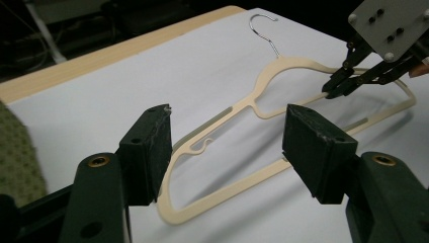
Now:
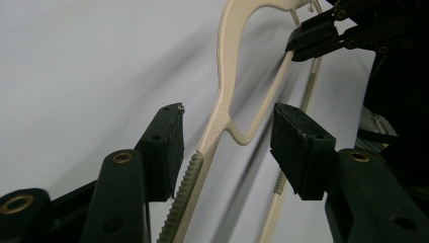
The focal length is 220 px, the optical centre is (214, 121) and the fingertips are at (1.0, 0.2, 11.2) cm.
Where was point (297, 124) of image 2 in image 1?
[315, 126]
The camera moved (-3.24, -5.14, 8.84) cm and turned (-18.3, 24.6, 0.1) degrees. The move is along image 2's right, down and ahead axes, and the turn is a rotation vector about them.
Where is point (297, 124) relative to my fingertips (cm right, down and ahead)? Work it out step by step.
Match in image 1: (315, 126)
Lens distortion: small
With the camera's turn undone = (315, 126) rotated by (18.3, -24.6, -0.1) degrees = (215, 56)
Parallax in x = 215 - 297 = -82 px
Pixels from centre = 215 - 214 = 1 px
Depth = (focal length * move right - pixels from centre * move ahead) / parallax = (220 * (-3.24) - 1 * 8.84) / (-82) = (-712.8 - 8.84) / (-82) = -721.64 / (-82) = 8.8 cm
Right of the camera = (x - centre x) * depth / focal length = (297 - 214) * 8.8 / 220 = 3.3 cm
Down from the camera = (y - centre y) * depth / focal length = (124 - 121) * 8.8 / 220 = 0.1 cm
From the fingertips = (right, down, depth) - fingertips = (3.3, 0.1, 8.8) - (1.0, 0.2, 11.2) = (2.3, -0.1, -2.4) cm
Between the fingers? maybe
